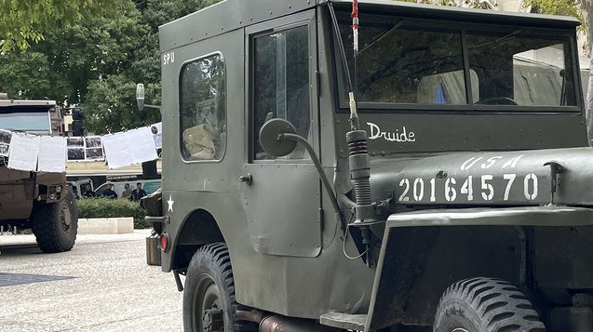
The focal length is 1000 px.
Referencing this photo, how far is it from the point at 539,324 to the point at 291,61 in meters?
2.10

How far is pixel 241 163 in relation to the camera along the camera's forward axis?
536 centimetres

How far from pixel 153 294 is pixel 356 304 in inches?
256

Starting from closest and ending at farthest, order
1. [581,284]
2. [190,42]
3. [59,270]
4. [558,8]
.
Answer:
1. [581,284]
2. [190,42]
3. [59,270]
4. [558,8]

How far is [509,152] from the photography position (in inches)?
154

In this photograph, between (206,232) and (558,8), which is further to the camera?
(558,8)

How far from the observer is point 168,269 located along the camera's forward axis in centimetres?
634

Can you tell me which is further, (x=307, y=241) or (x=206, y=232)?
(x=206, y=232)

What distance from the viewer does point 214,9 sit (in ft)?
18.6

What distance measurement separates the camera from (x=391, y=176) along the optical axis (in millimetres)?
4324

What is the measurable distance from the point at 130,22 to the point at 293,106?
23593 millimetres

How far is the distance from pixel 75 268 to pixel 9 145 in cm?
226

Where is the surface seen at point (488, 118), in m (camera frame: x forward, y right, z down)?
(4.88, 0.95, -0.24)

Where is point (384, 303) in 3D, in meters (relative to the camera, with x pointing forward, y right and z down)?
(4.04, 0.35, 0.56)

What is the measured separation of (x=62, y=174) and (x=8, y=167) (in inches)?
35.9

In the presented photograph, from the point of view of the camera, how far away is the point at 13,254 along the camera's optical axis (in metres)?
16.9

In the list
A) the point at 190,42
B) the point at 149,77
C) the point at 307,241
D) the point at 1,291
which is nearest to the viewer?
the point at 307,241

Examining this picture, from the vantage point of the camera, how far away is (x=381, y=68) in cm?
474

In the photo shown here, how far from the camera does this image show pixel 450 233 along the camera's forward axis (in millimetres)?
3954

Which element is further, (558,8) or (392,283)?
(558,8)

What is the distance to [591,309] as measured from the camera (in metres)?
3.43

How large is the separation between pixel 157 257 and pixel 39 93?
2192 centimetres

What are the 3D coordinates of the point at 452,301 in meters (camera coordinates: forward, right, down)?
(3.60, 0.57, 0.50)
